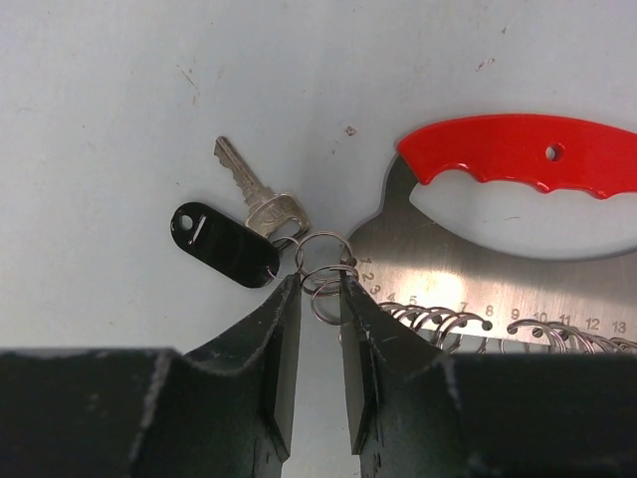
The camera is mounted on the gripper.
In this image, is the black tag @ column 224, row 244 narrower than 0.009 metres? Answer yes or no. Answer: no
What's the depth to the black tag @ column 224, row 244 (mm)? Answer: approx. 157 millimetres
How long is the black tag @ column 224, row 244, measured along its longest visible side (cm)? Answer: approx. 4.8 centimetres
